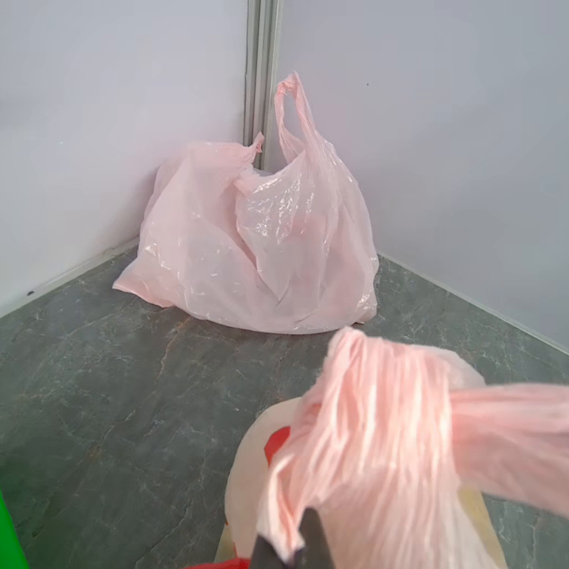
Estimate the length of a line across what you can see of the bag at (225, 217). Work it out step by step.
Actual size ≈ 24.7 cm
Opposite edges: (186, 146), (289, 333)
Size in pixels = √((289 - 186)² + (333 - 146)²) = 213 px
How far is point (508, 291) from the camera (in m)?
0.544
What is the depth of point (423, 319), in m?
0.511
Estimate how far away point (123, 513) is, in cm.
30.7
